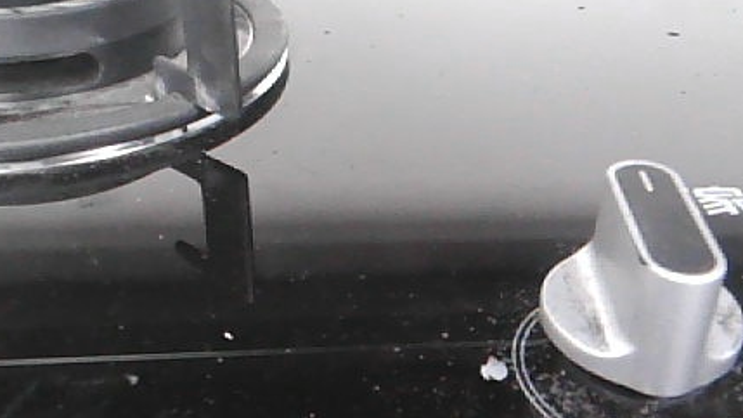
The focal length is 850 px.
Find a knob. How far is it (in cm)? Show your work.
Location: (646, 304)
Endpoints: (605, 380), (700, 215)
Size in the image = sqrt((700 - 605)**2 + (380 - 215)**2) = 190 px
Real size ~ 4.0 cm
Depth = focal length * real size / size in the image = 850 * 4.0 / 190 = 17.9 cm
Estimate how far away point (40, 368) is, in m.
0.188
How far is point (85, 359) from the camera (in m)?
0.190
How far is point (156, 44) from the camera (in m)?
0.293
